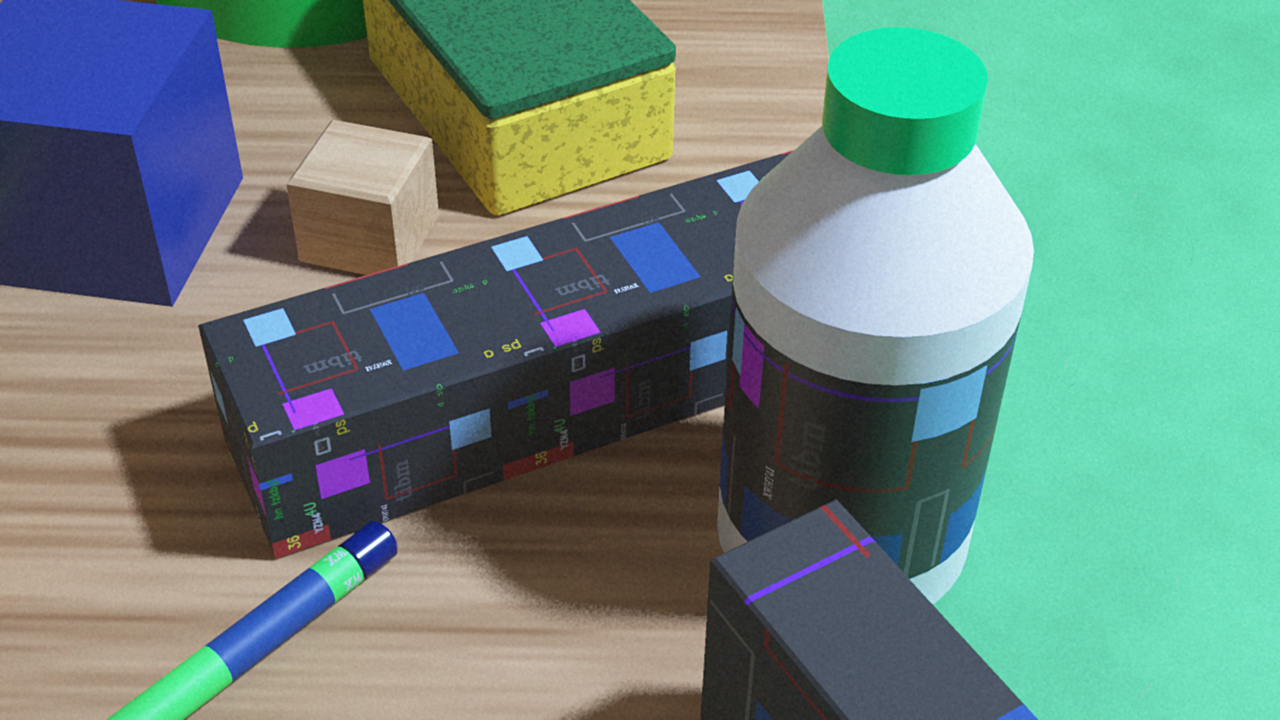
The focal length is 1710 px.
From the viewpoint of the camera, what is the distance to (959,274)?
32.8 cm

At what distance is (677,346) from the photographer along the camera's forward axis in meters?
0.418

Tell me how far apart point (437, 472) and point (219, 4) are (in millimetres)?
218

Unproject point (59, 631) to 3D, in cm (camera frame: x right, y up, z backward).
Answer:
(-13.2, -6.2, -38.8)

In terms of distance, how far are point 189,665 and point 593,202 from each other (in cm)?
19.2

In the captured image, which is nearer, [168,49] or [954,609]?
[954,609]

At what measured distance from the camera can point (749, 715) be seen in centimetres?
33.5

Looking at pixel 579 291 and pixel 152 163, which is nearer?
pixel 579 291

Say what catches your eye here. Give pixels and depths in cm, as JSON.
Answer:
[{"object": "bottle", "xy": [875, 311], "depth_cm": 32.7}]

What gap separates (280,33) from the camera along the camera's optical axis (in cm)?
55.4

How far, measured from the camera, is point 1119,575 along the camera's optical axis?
1.332ft

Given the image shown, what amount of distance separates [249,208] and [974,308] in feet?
0.810

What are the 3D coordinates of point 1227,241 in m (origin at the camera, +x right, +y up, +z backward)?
(0.170, 0.034, -0.495)

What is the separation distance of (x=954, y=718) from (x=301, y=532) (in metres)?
0.171

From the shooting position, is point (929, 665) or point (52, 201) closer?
point (929, 665)

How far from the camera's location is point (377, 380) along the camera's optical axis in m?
0.391

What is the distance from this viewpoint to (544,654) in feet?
1.263

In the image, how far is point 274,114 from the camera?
1.742ft
